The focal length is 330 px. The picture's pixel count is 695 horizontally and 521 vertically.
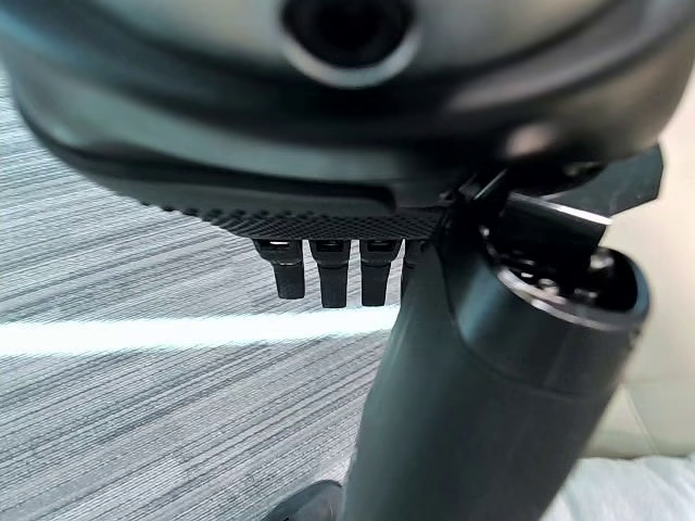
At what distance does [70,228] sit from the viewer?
54.9 cm

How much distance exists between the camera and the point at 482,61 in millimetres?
46

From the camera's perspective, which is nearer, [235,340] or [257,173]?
[257,173]

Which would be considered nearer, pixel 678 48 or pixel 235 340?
pixel 678 48

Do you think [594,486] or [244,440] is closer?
[594,486]

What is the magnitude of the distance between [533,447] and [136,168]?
87mm

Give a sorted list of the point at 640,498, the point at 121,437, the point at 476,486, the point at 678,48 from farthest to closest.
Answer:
1. the point at 121,437
2. the point at 640,498
3. the point at 476,486
4. the point at 678,48

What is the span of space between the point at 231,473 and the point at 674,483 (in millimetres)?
565

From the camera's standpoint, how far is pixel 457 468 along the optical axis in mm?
68

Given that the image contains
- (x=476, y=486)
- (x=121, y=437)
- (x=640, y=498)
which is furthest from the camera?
(x=121, y=437)

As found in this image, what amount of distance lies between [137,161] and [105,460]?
624 millimetres

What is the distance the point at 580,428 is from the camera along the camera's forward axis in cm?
6.1

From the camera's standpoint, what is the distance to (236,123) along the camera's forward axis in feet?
0.168

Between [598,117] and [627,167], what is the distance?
1.6 cm

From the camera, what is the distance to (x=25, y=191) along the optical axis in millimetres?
549

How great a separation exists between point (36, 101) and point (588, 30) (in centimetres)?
7.8

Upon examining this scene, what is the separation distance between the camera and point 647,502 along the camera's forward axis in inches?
13.29

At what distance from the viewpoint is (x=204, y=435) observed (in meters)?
0.517

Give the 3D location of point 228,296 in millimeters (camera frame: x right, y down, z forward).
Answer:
(-240, 43, 586)

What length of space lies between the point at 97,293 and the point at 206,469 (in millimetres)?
331

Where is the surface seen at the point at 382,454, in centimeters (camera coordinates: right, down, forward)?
(0.5, 4.5, 8.1)

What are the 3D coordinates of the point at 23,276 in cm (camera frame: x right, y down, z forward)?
(-54.0, 0.6, 51.8)

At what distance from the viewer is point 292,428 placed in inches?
21.89
